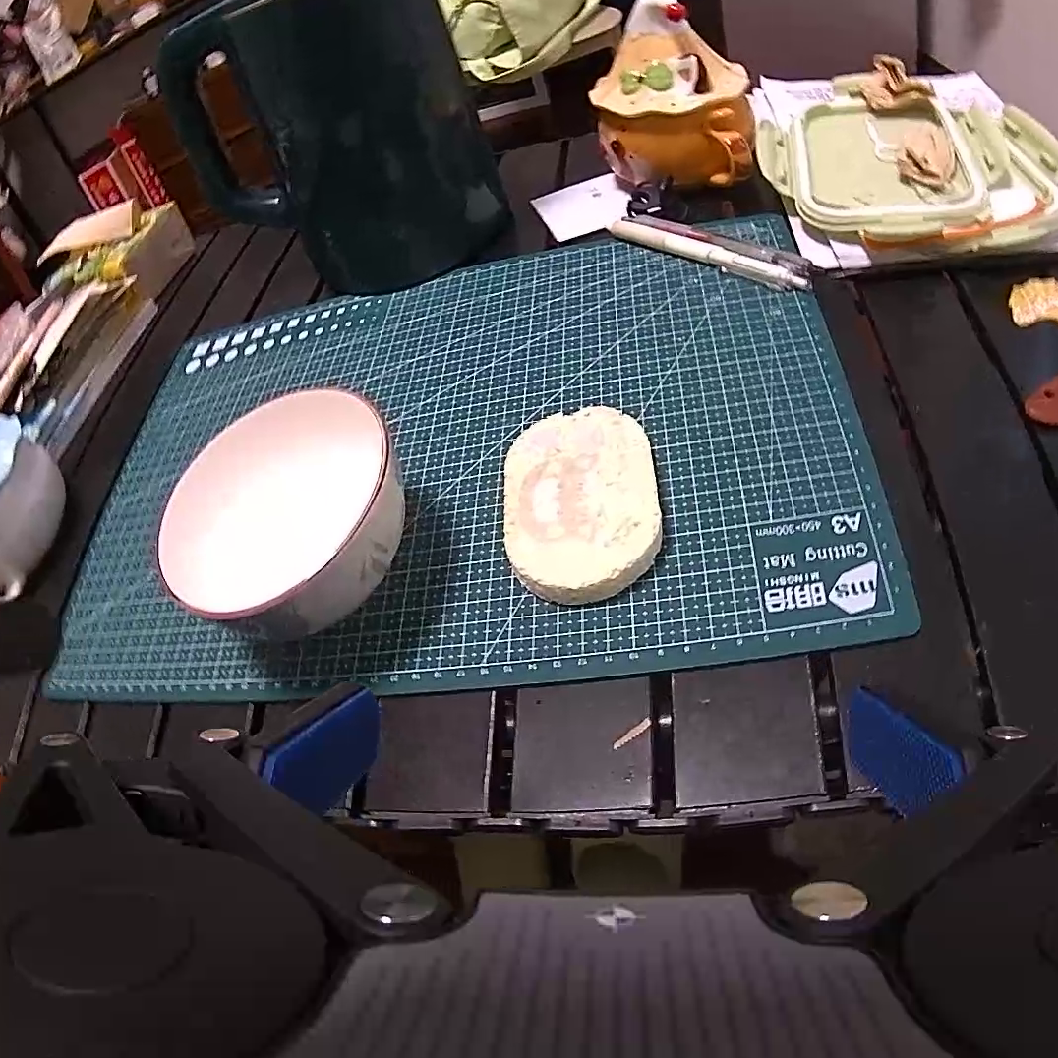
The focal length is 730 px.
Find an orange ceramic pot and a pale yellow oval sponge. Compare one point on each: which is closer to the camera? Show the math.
Orange ceramic pot: at (679, 102), depth ≈ 40.6 cm
Pale yellow oval sponge: at (583, 500), depth ≈ 30.0 cm
Comparison: 30.0 < 40.6
Closer: pale yellow oval sponge
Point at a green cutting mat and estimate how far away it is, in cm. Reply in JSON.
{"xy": [714, 382], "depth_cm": 35.0}
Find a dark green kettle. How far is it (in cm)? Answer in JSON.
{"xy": [360, 127], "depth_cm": 37.7}
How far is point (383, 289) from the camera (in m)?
0.456
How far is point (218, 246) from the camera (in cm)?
58.8
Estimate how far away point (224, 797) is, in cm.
6.9
